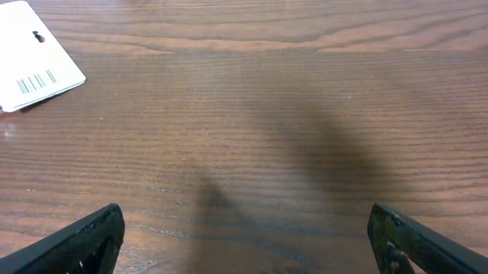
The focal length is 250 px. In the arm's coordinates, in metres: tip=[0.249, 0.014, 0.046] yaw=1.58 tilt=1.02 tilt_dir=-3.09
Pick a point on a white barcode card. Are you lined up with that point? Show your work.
White barcode card: at (34, 68)
Going straight down, the gripper lands at: (248, 252)
Error right in the image ≈ -0.201 m
Error up in the image ≈ 0.157 m
Image right, in the arm's axes = (cos(yaw), sin(yaw)) = (cos(1.58), sin(1.58)) = (-0.009, 1.000)
Image up, in the arm's axes = (-sin(yaw), cos(yaw)) = (-1.000, -0.009)
Move = error right × image right + error up × image up = -0.201 × (-0.009, 1.000) + 0.157 × (-1.000, -0.009) = (-0.155, -0.202) m
Target = tip + move = (0.249, 0.014) + (-0.155, -0.202) = (0.094, -0.188) m
Distance to move = √((-0.155)² + (-0.202)²) = 0.255 m
Lined up (within 0.02 m)? 0.255 ≥ 0.02, so no
